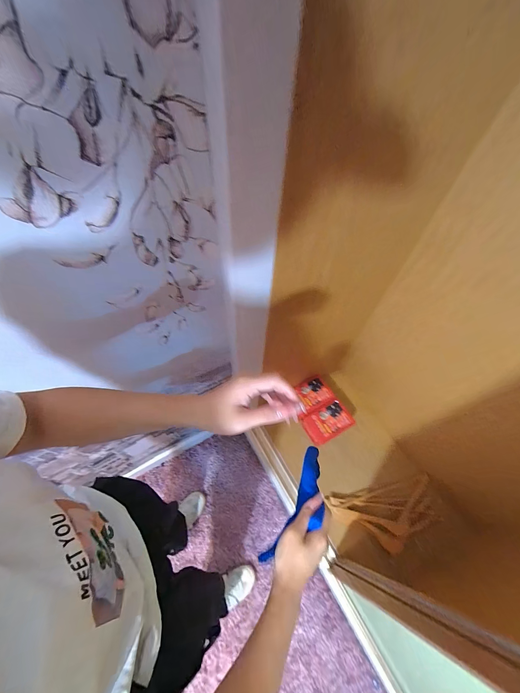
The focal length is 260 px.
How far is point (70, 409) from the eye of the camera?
29.5 cm

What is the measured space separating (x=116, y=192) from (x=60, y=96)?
9.2cm

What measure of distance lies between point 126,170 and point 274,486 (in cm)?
118.1

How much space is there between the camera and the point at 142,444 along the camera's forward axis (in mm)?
937

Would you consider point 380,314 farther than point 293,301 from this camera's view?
Yes

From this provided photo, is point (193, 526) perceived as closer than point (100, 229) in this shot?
No

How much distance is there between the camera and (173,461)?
1.170 meters

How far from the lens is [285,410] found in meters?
0.288

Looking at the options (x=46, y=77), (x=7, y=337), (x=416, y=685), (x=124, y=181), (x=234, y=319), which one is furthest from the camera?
(x=416, y=685)

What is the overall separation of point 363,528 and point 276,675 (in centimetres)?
87.3

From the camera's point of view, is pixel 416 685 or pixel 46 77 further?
pixel 416 685

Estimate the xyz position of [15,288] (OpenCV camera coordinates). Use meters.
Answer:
(-0.348, -0.081, 0.368)

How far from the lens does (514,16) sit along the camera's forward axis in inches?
14.75

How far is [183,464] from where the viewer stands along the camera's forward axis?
3.825 feet

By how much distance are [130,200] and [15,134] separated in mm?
113

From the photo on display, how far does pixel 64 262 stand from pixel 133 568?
411mm

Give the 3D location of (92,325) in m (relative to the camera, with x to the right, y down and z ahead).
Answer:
(-0.304, -0.036, 0.468)

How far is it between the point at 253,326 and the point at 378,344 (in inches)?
26.95

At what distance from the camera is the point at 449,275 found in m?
0.727

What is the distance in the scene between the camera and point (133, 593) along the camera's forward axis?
0.279 metres

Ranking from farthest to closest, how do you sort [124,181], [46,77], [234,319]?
[234,319] > [124,181] > [46,77]

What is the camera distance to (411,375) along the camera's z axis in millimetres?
1034

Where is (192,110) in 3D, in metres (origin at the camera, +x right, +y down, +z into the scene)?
(-0.078, -0.273, 0.307)
